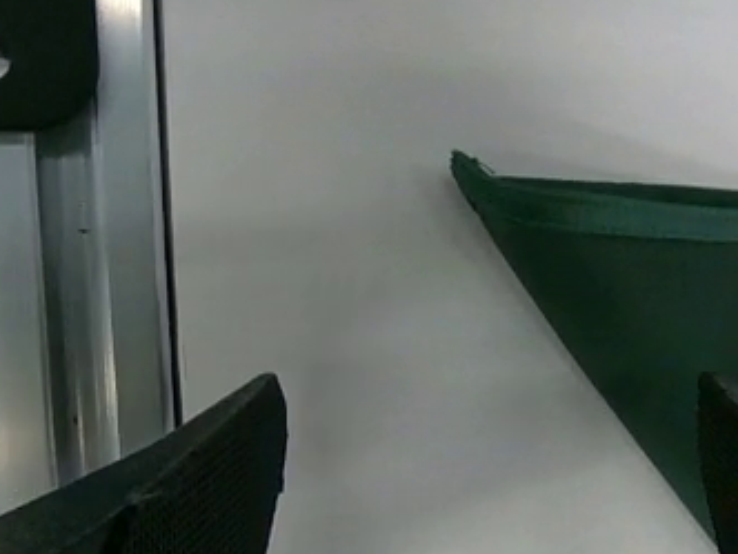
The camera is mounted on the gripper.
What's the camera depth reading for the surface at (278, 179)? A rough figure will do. Looks like 157 mm.
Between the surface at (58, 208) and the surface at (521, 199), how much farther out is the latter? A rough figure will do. Depth difference is 29 mm.
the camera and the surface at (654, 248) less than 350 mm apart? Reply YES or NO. YES.
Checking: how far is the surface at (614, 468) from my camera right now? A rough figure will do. 194 mm from the camera.
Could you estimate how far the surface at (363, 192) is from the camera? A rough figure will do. The camera is 163 mm from the surface at (363, 192).
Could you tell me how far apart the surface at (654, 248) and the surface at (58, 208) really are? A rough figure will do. Best guess: 121 mm.
